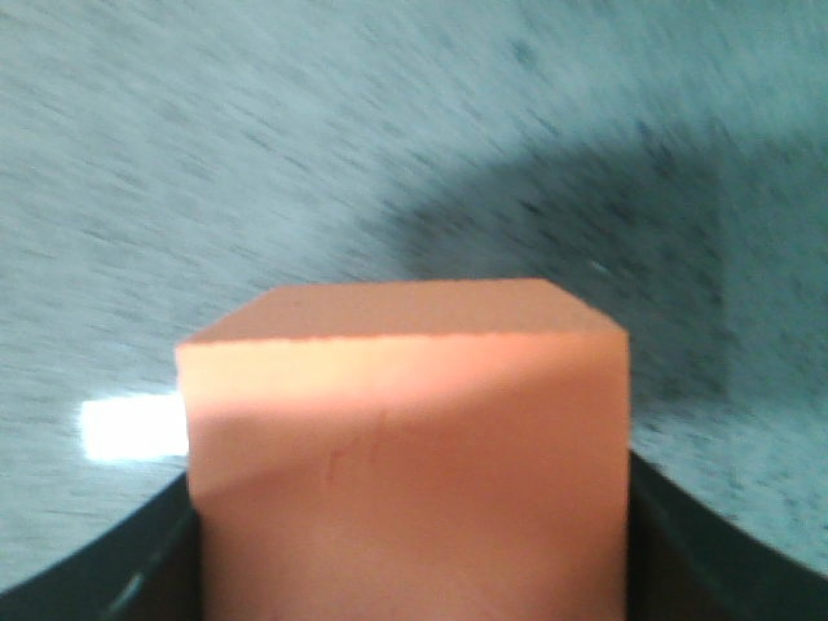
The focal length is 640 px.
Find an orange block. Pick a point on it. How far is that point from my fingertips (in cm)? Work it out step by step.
Where the fingertips would meet: pixel (426, 470), depth ≈ 11.7 cm
Orange block: pixel (409, 453), depth ≈ 8.5 cm
Forward = object depth − fingertip depth = 8.5 − 11.7 = -3.2 cm
Right of the fingertips ≈ -0.3 cm
Down from the fingertips ≈ -1.1 cm
Total distance = √(forward² + right² + down²) = √((-3.2)² + (-0.3)² + (-1.1)²) = 3.4 cm
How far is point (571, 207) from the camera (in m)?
0.175
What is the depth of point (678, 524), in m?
0.078
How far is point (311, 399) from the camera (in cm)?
8.4
